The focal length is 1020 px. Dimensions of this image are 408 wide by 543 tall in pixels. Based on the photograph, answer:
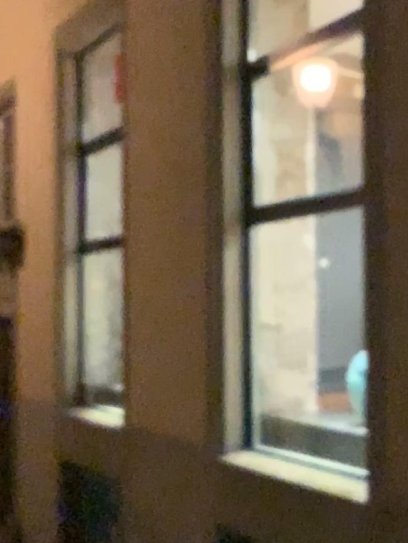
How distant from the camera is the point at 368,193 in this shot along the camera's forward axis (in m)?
4.54

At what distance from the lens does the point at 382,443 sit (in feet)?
14.5

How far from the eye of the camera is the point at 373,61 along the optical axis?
4476 mm

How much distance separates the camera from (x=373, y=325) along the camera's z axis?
14.8 ft

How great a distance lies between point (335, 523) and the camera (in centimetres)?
479

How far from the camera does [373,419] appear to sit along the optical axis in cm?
452
